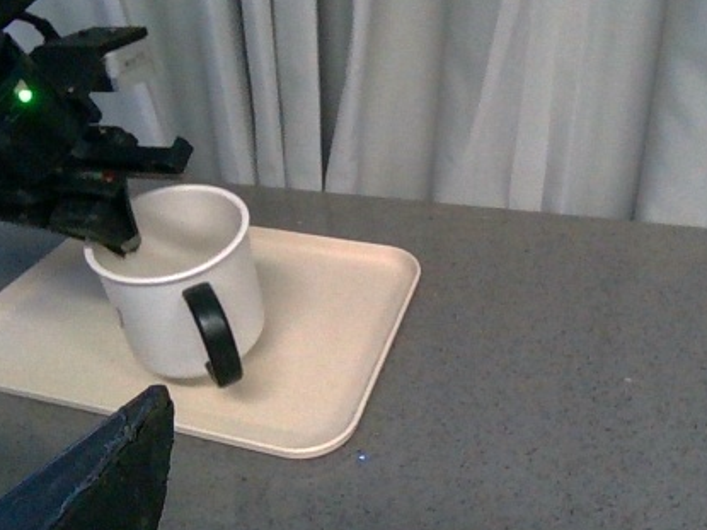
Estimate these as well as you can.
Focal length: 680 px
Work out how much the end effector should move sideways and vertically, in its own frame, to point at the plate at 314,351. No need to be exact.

left 7 cm and down 23 cm

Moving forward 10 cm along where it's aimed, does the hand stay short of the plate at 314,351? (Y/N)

Y

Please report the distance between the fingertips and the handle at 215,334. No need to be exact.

31 cm

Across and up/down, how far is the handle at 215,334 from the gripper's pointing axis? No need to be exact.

left 11 cm and down 16 cm

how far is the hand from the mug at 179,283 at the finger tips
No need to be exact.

31 cm

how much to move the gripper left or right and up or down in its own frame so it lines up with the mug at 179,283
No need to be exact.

left 13 cm and down 14 cm

